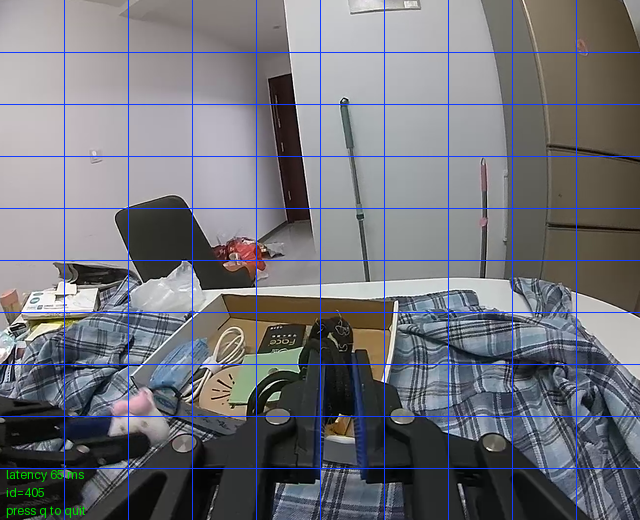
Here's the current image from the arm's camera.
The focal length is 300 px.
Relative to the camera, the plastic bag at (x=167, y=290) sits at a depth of 0.441 meters.
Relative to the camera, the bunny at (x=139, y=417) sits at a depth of 0.151 meters.
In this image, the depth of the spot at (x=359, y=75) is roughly 1.166 meters.
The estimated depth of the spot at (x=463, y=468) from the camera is 0.058 meters.
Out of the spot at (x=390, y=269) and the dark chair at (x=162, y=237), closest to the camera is the dark chair at (x=162, y=237).
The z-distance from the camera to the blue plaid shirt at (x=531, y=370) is 0.228 meters.
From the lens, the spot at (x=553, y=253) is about 0.763 meters away.
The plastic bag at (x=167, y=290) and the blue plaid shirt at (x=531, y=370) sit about 0.503 meters from each other.
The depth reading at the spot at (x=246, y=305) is 0.390 meters.
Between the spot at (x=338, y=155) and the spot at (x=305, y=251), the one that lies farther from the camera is the spot at (x=305, y=251).
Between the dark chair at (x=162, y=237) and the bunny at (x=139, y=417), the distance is 0.941 meters.
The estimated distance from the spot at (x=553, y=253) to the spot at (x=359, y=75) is 1.068 meters.
